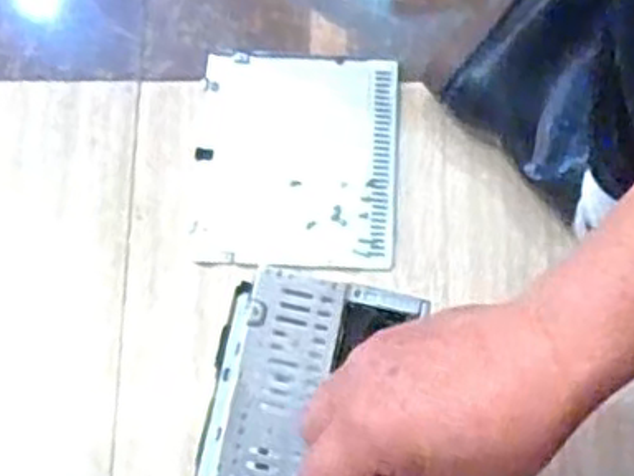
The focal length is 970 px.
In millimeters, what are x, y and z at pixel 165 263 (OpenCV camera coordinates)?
(-118, 20, 761)

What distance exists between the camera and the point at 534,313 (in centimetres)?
36.3

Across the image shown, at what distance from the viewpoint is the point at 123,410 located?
74.4 centimetres

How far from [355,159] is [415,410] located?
1.437 ft

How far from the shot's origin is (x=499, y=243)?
76.2 cm

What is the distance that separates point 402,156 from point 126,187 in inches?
8.73

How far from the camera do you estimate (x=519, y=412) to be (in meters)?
0.351

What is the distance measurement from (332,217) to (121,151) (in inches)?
7.03

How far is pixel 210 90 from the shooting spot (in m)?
0.794

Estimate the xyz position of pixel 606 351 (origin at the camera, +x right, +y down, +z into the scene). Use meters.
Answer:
(0.103, 0.040, 0.340)

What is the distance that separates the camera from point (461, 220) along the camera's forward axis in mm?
767

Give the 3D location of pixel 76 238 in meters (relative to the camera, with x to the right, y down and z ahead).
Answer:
(-0.189, 0.001, 0.771)

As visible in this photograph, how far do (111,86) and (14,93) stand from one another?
0.260 ft

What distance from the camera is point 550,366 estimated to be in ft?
1.148

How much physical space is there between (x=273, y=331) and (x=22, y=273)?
30.9 centimetres

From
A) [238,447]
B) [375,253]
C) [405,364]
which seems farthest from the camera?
[375,253]

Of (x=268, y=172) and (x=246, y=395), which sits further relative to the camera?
(x=268, y=172)

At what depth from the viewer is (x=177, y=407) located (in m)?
0.733

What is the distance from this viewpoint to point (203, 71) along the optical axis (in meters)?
0.801

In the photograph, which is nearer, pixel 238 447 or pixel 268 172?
pixel 238 447

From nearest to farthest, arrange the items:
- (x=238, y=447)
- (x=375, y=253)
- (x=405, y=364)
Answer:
(x=405, y=364) < (x=238, y=447) < (x=375, y=253)

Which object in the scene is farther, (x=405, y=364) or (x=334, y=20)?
(x=334, y=20)

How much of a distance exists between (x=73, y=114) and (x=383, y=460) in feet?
1.699
